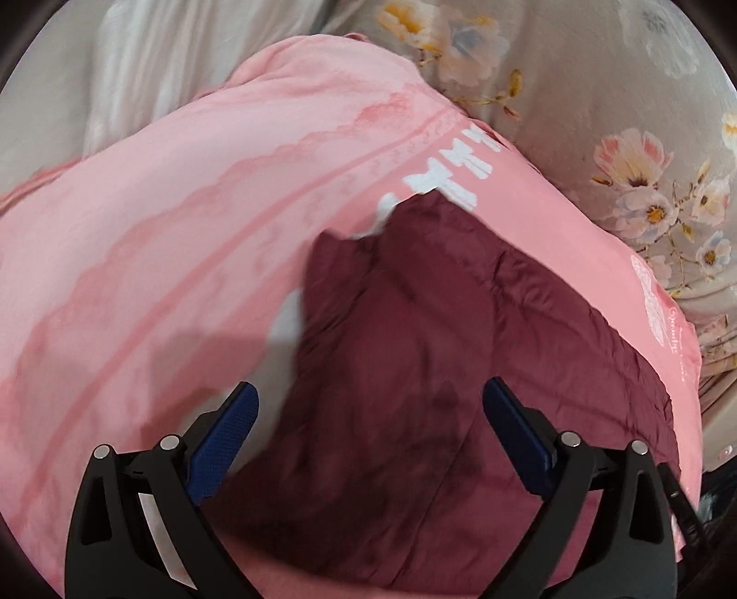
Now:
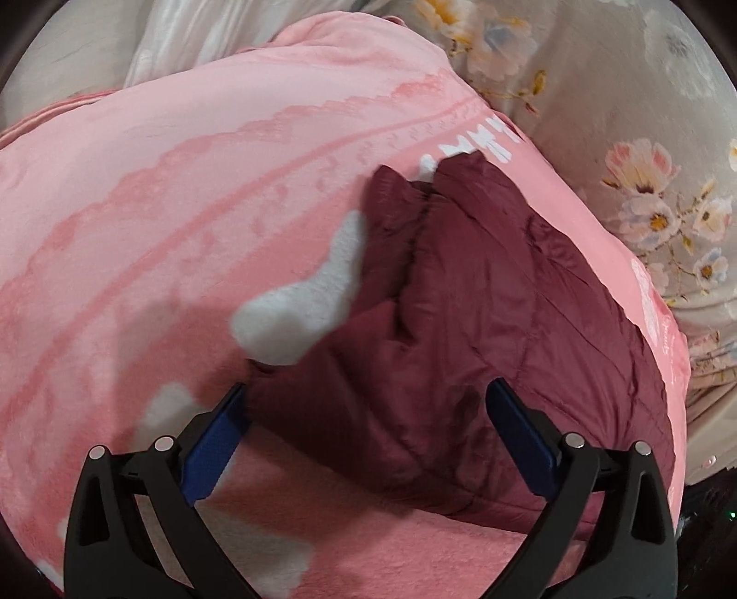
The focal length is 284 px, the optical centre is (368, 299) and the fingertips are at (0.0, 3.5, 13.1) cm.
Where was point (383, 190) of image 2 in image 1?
[321, 266]
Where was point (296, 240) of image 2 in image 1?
[230, 340]
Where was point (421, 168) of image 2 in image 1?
[378, 215]
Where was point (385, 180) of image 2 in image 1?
[324, 252]
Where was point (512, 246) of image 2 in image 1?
[471, 307]
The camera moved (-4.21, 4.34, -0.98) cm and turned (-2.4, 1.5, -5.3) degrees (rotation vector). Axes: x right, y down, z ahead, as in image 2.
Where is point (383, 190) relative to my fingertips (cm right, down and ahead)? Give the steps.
Match in image 1: (321, 266)
Lens distortion: small
Without the rotation = (321, 266) rotated by (2.4, -1.5, 5.3) degrees = (317, 249)
Disparity in x = 317 − 383 = -66 px
Pixels from centre = 317 − 368 = -51 px
Depth = (focal length × move right − pixels from centre × move ahead) ÷ disparity = (284 × (-4.21) − (-51) × (-0.98)) ÷ (-66) = (-1195.64 − 49.98) ÷ (-66) = -1245.62 ÷ (-66) = 18.9 cm
Right of the camera ≈ 1.0 cm
Down from the camera ≈ -7.6 cm
Offset = (right, down, depth) − fingertips = (1.0, -7.6, 18.9) − (0.0, 3.5, 13.1) = (1.0, -11.1, 5.8) cm
If I closed now, would that point be between the fingertips? no
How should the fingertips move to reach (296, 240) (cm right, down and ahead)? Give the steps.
Match in image 1: (230, 340)
Lens distortion: too large to triangulate
Depth ≈ 15.8 cm
Right of the camera ≈ -4.1 cm
Down from the camera ≈ -3.4 cm
Offset = (right, down, depth) − fingertips = (-4.1, -3.4, 15.8) − (0.0, 3.5, 13.1) = (-4.1, -6.9, 2.7) cm
If I closed now, would that point be between the fingertips? no
